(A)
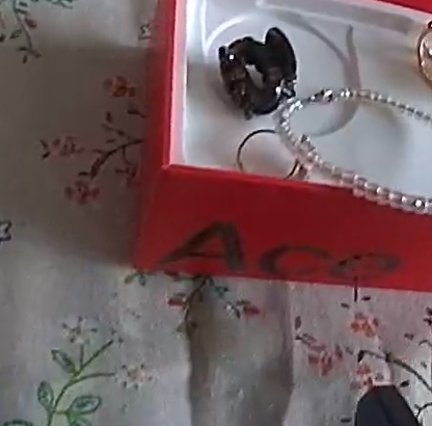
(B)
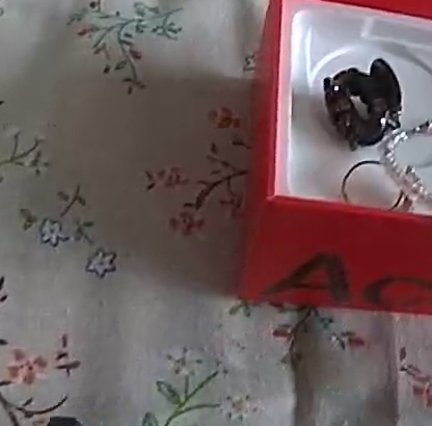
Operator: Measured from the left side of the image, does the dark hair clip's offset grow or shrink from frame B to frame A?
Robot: shrink
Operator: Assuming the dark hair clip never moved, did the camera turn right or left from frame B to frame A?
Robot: right
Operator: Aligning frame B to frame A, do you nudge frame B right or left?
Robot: left
